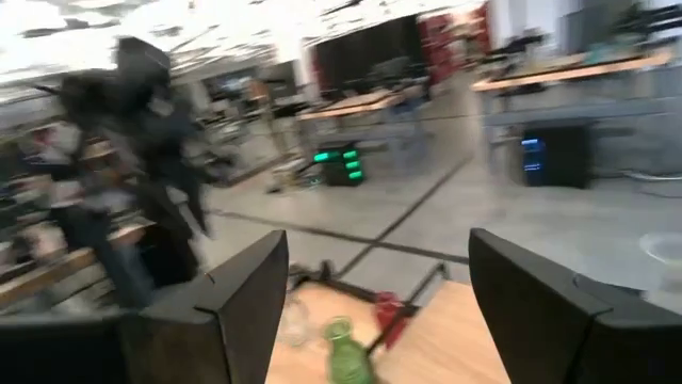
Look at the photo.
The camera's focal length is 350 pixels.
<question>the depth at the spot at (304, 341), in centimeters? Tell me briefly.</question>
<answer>Looking through the camera, the spot at (304, 341) is about 71.7 cm away.</answer>
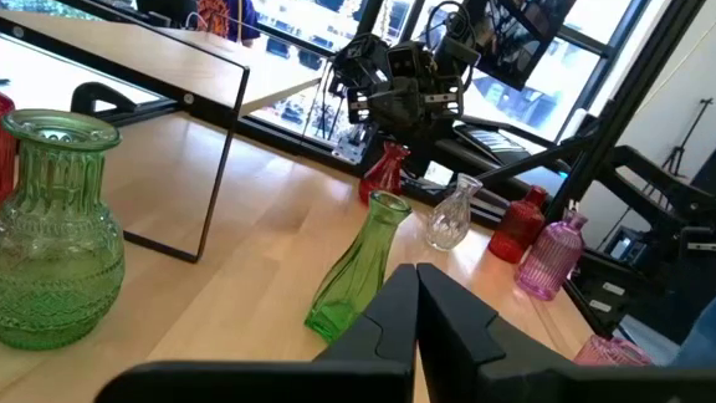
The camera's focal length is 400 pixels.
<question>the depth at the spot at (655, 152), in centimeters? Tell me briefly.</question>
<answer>Looking through the camera, the spot at (655, 152) is about 323.7 cm away.</answer>
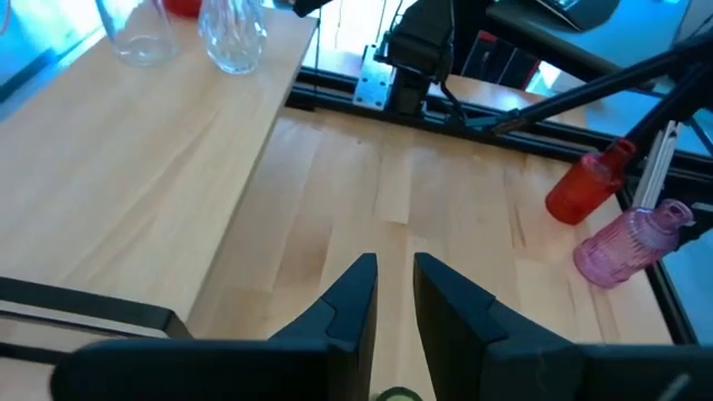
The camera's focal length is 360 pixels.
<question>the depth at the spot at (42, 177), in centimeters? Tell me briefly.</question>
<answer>Looking through the camera, the spot at (42, 177) is about 25.2 cm away.</answer>
